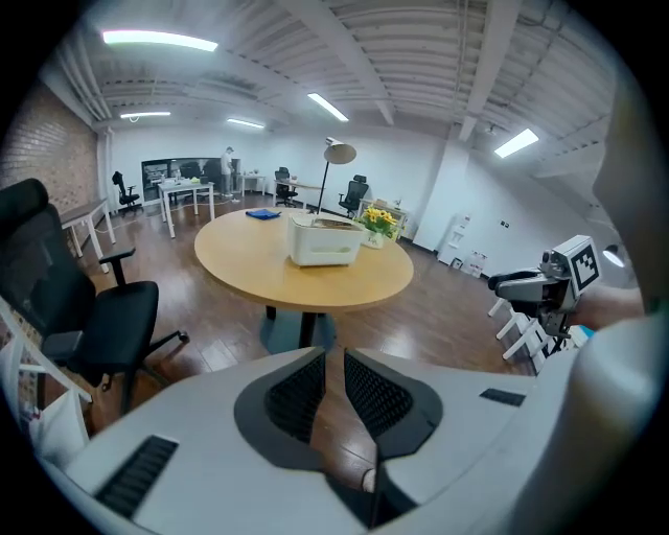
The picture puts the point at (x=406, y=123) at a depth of 3092 mm.
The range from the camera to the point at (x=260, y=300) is 368 mm.
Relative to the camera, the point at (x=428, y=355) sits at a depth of 1118 mm.
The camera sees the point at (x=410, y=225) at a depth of 3800 mm.
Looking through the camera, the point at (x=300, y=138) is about 4334 mm away.
